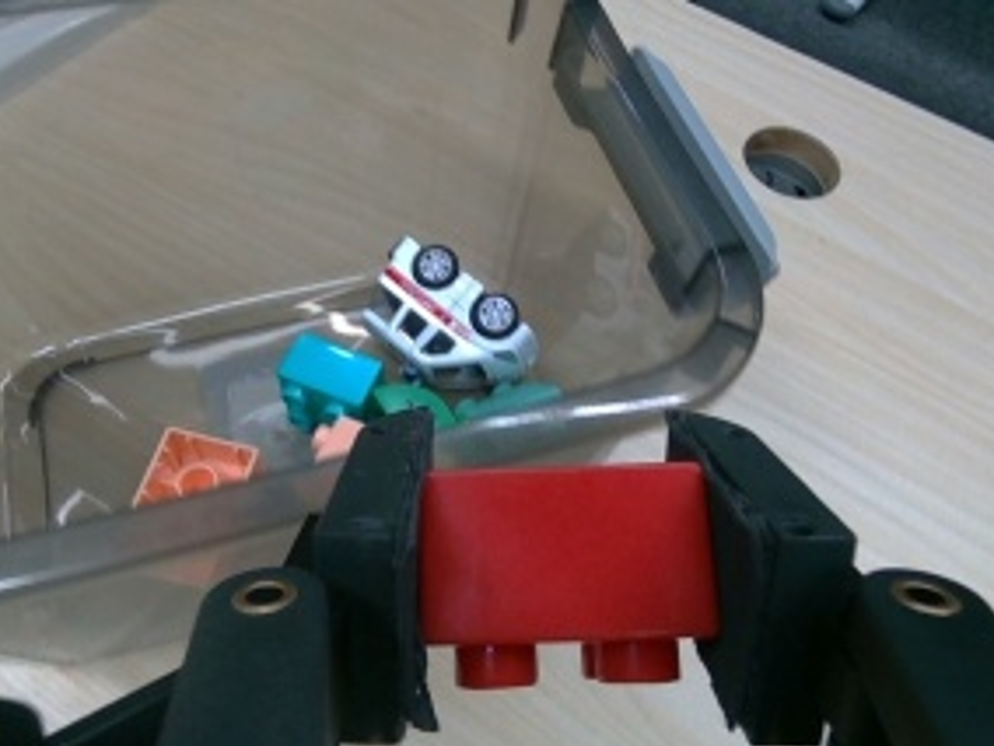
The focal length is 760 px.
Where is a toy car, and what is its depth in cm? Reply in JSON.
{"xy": [453, 327], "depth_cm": 26.6}
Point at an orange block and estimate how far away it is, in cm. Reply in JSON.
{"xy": [201, 464], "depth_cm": 25.2}
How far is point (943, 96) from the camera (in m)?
1.41
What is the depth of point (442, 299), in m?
0.27
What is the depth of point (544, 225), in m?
0.27
